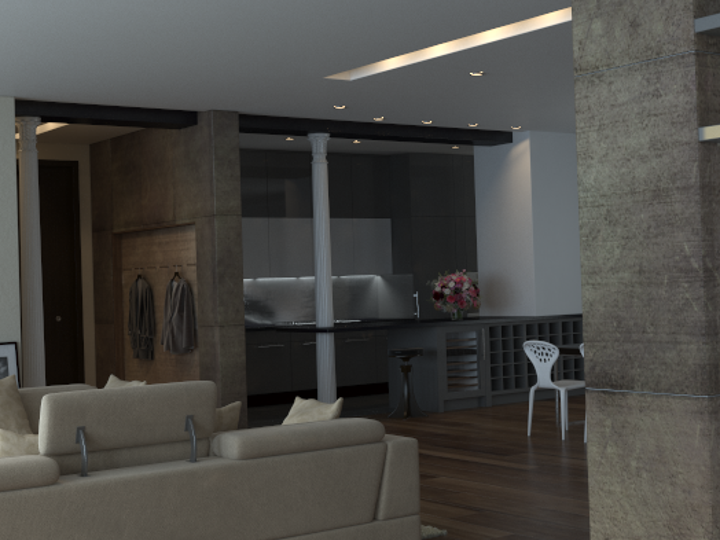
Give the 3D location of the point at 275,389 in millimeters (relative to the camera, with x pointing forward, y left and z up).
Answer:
(14120, 958, -1371)

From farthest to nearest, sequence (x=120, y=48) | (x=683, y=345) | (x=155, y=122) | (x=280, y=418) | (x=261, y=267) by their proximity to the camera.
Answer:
(x=261, y=267)
(x=280, y=418)
(x=155, y=122)
(x=120, y=48)
(x=683, y=345)

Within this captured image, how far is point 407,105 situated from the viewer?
11.2 m

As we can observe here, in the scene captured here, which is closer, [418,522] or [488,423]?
[418,522]

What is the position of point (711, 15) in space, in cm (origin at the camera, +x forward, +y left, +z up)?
(341, -100, 73)

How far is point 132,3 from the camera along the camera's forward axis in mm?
7026

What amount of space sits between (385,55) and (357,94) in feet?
5.80

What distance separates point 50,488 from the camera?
5.04 m

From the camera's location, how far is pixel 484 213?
14067mm

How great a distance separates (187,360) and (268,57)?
4.17m

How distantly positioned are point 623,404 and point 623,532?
40cm

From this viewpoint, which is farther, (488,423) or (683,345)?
(488,423)

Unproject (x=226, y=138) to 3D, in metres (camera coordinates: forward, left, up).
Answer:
(11.31, 1.22, 1.21)

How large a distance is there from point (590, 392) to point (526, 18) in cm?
425

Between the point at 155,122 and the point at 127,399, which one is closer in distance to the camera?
the point at 127,399

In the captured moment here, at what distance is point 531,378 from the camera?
13.5 metres

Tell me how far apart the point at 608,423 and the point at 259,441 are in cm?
218

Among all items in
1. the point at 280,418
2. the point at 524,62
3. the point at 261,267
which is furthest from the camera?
the point at 261,267

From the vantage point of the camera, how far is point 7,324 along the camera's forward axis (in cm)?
1018

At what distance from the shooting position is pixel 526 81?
1005 centimetres

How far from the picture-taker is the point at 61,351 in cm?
1353

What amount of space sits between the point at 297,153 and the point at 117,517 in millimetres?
9980

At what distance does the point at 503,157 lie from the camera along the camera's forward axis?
13.8 m
